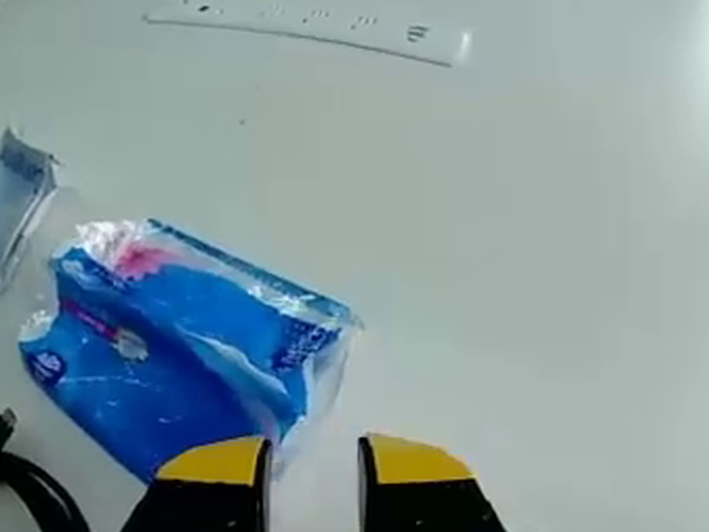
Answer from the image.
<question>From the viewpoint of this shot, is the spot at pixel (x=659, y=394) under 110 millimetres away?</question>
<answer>Nope.</answer>
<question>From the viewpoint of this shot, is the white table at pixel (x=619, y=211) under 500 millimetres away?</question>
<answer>Yep.</answer>
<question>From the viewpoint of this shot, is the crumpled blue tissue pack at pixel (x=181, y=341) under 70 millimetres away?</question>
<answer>Nope.</answer>
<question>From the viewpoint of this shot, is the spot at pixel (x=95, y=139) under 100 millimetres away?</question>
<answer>Nope.</answer>
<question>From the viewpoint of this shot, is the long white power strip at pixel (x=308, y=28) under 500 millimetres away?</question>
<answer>Yep.</answer>
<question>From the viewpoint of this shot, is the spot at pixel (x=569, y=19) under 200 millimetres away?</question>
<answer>Nope.</answer>
